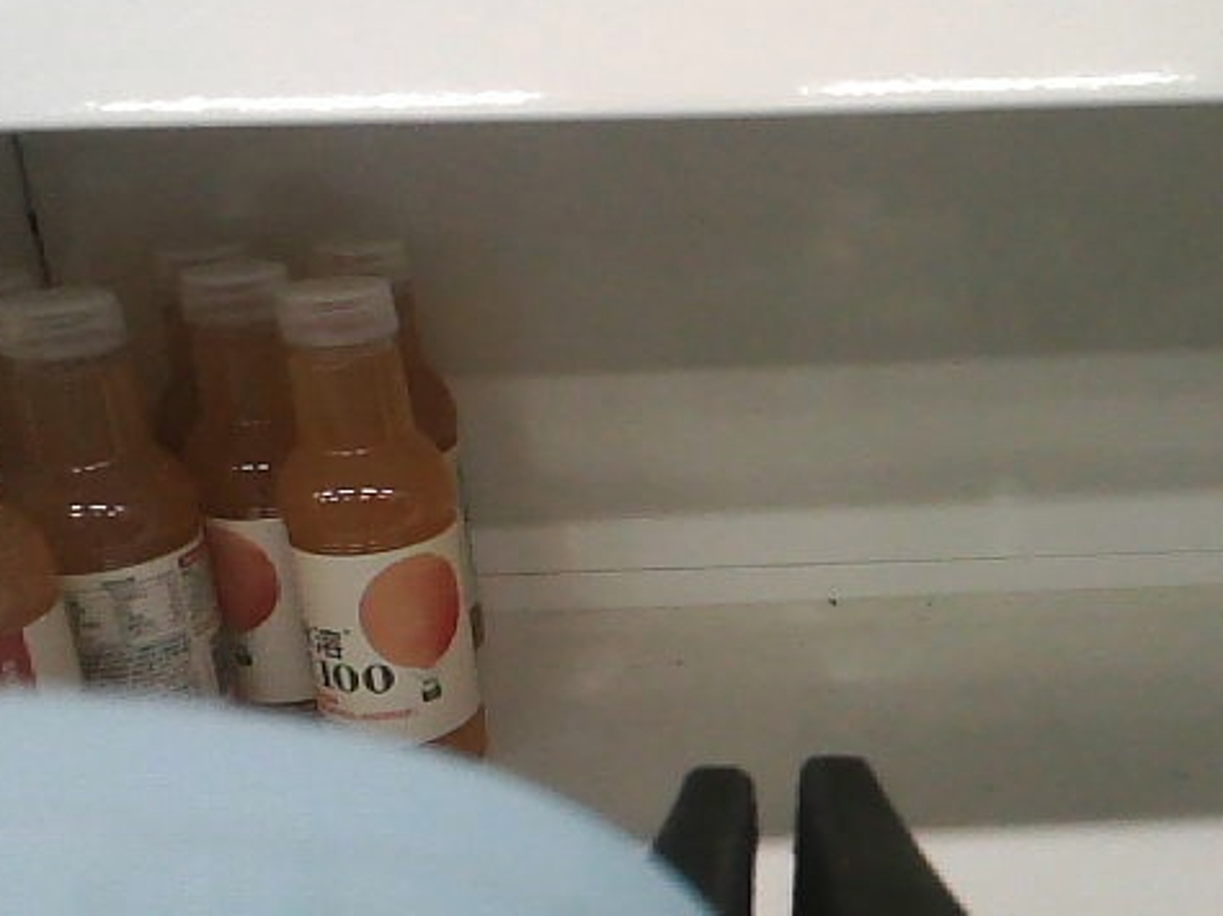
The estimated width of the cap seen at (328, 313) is 2.4cm.
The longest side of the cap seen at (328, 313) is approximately 3.8cm.
